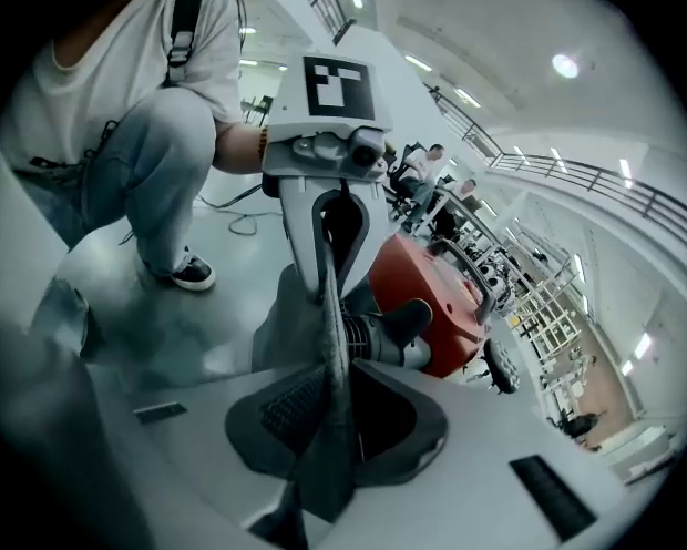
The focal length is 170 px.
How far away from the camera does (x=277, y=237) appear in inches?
29.12

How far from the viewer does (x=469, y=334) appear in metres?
0.157

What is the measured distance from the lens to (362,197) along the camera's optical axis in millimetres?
135

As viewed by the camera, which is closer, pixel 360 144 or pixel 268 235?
pixel 360 144

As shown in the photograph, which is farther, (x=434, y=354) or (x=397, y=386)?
(x=434, y=354)

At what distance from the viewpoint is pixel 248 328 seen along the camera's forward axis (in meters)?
0.427

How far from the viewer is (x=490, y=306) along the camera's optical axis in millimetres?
172

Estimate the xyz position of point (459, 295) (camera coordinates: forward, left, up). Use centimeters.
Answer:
(20.6, -16.2, -2.8)

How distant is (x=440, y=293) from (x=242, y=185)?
1212 millimetres

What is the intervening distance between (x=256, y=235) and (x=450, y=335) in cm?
76.6

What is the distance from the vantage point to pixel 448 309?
16.5 centimetres

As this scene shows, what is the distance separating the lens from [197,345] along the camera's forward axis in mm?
326

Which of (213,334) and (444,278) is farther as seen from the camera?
(213,334)

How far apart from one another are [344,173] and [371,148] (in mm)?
30

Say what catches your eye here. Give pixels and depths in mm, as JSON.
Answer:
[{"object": "dust bag", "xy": [334, 336], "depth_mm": 106}]

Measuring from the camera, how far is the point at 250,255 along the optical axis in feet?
1.970

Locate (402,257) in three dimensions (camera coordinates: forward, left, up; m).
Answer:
(0.190, -0.070, 0.020)

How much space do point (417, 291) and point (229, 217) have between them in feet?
2.763
